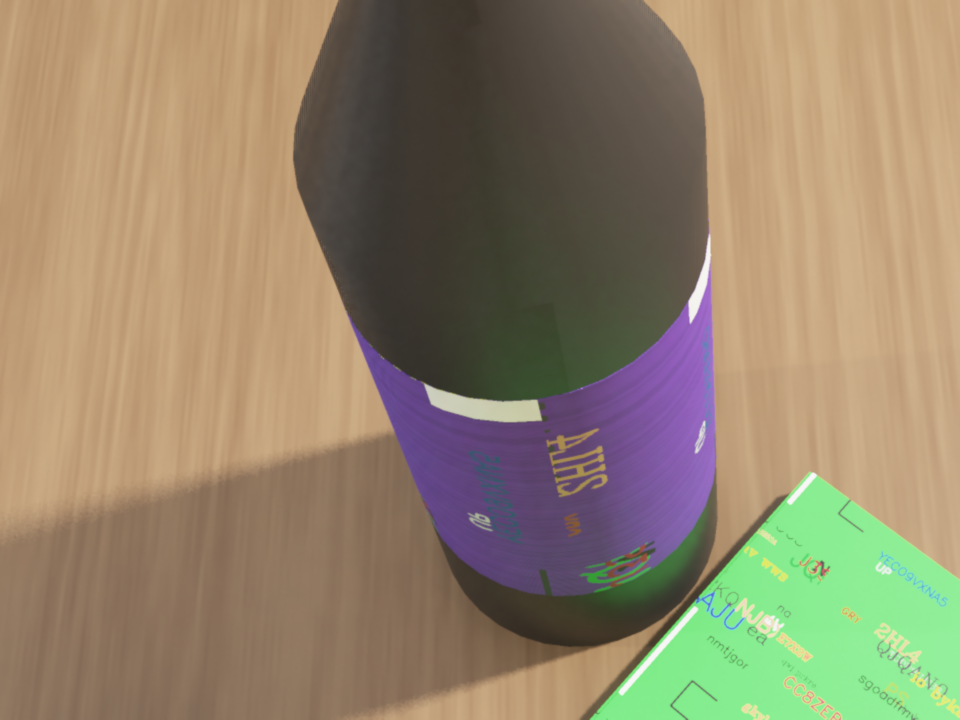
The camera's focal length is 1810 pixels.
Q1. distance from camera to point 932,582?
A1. 46.1 cm

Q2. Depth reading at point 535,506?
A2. 39.2 cm

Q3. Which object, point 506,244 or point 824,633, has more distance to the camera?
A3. point 824,633

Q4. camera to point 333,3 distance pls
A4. 58.6 cm

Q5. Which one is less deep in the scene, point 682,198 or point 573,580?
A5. point 682,198

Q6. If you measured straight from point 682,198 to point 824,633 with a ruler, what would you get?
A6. 17.9 cm

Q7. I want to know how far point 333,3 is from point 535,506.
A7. 25.1 cm

